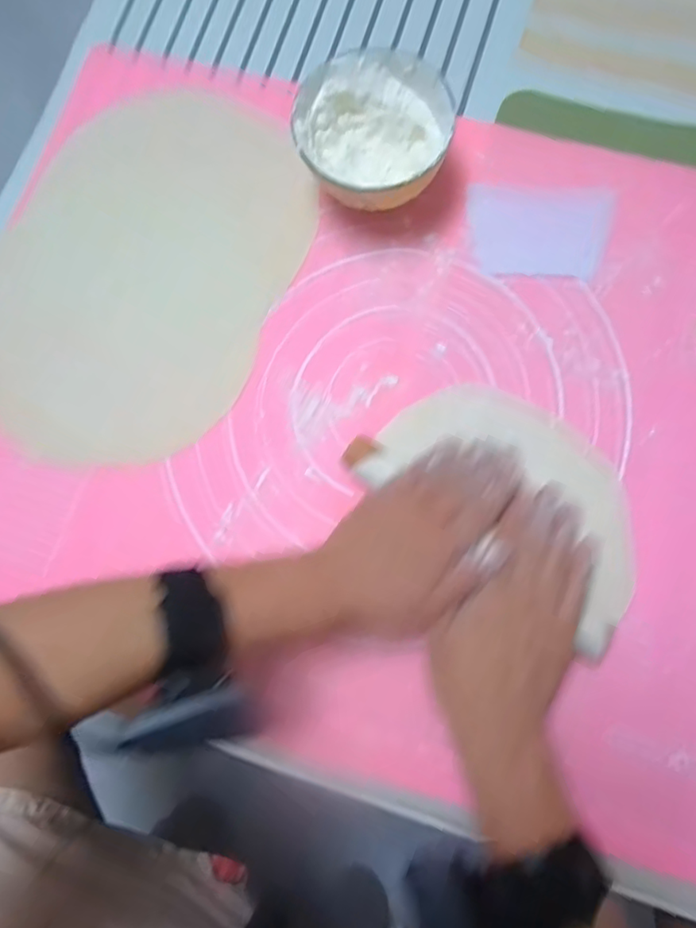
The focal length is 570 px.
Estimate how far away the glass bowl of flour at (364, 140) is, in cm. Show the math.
Edges: (291, 129), (454, 129)
Actual size ≈ 12.6 cm
Size in pixels = 454 - 291 = 163 px
Distance = focal length · actual size / size in pixels = 570 · 12.6 / 163 = 44.1 cm
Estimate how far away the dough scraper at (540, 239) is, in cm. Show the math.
Edges: (468, 230), (609, 236)
Actual size ≈ 11.2 cm
Size in pixels = √((609 - 468)² + (236 - 230)²) = 141 px
Distance = focal length · actual size / size in pixels = 570 · 11.2 / 141 = 45.3 cm
